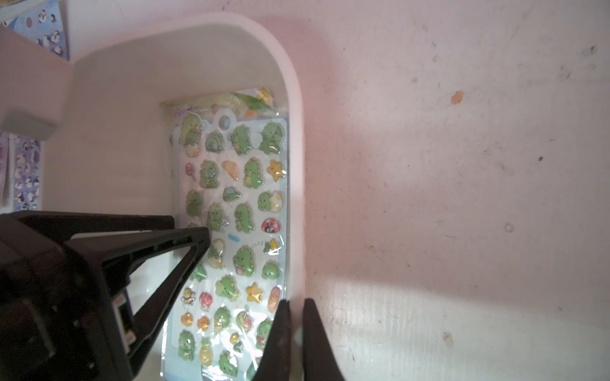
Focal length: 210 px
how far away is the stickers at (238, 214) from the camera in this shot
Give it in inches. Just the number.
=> 6.4
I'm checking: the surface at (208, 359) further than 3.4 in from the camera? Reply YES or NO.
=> YES
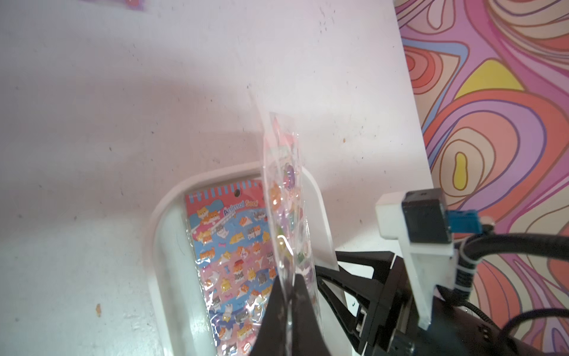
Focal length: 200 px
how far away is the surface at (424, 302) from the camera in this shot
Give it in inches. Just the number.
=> 5.9
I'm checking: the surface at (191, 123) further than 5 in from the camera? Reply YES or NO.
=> YES
